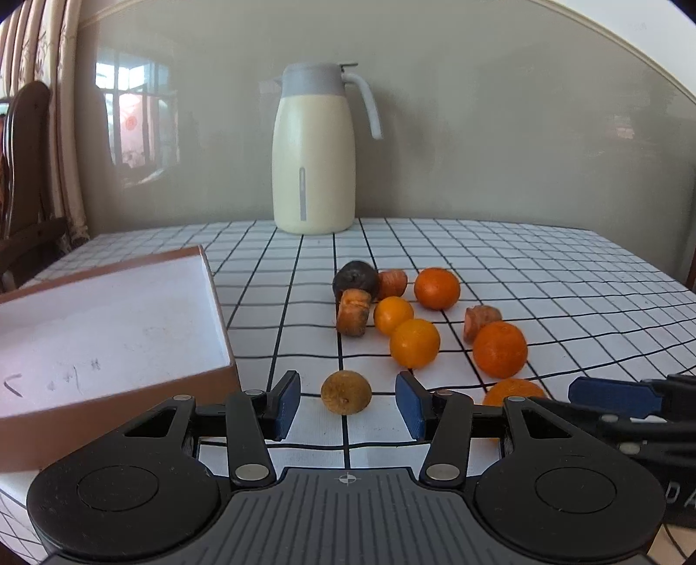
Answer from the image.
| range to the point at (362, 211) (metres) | 0.608 |
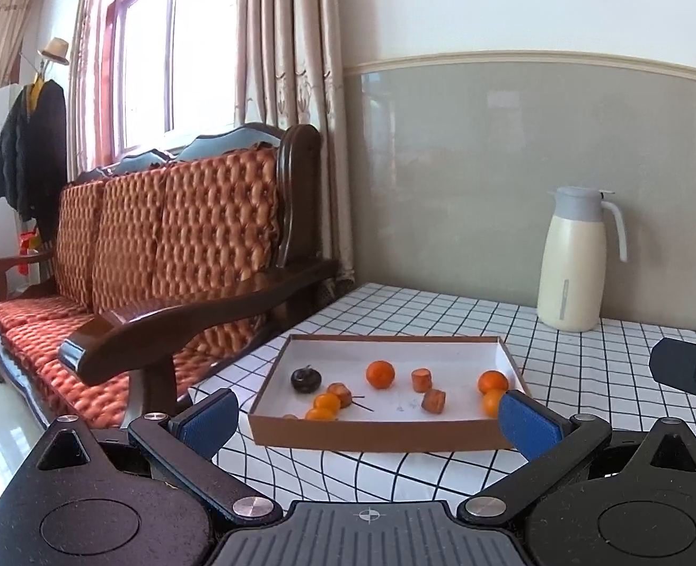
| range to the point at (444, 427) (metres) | 0.398 |
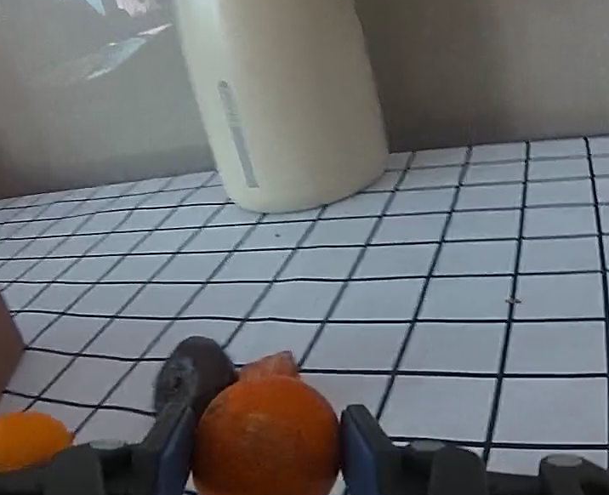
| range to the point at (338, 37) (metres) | 0.426 |
